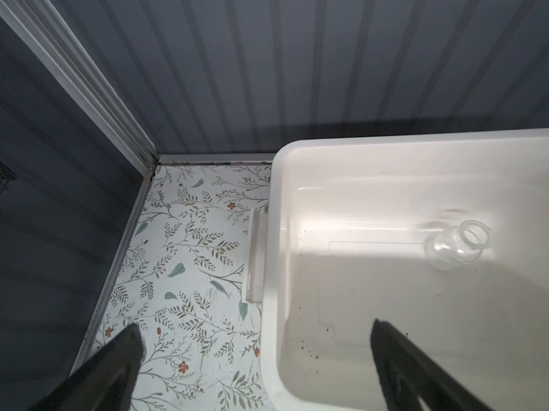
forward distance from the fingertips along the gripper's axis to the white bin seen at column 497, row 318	14.0 cm
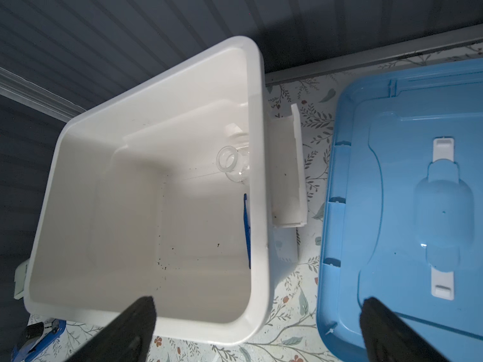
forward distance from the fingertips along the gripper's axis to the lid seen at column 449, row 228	12.4 cm
